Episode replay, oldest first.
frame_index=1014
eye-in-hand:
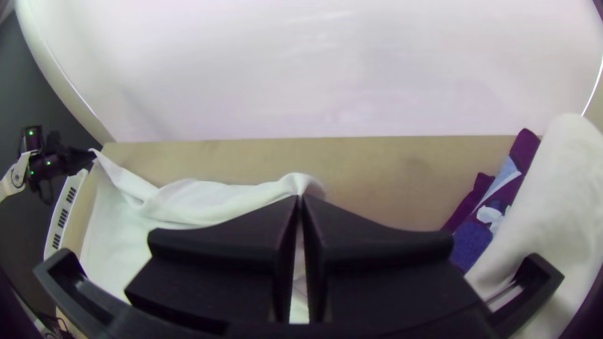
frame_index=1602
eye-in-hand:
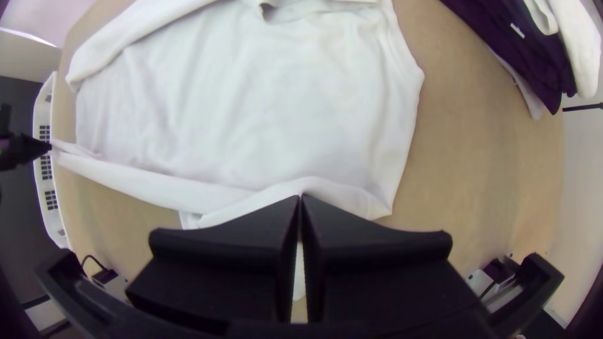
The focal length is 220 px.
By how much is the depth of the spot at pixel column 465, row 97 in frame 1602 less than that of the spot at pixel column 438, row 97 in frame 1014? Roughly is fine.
12 cm.

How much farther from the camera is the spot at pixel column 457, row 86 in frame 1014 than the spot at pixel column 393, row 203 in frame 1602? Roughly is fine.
8 cm.

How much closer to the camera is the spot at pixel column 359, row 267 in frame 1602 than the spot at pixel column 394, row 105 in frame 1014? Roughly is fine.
32 cm.

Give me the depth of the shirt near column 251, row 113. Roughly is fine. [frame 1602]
22 cm.

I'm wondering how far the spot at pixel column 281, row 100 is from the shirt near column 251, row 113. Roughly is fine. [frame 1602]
3 cm.

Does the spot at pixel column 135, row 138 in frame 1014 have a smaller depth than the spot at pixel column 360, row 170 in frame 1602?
Nope.

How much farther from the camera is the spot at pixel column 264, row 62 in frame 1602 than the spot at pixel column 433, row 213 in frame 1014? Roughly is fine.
4 cm.

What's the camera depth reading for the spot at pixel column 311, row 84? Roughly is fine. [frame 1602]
21 cm.

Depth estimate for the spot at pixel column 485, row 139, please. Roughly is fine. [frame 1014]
21 cm.

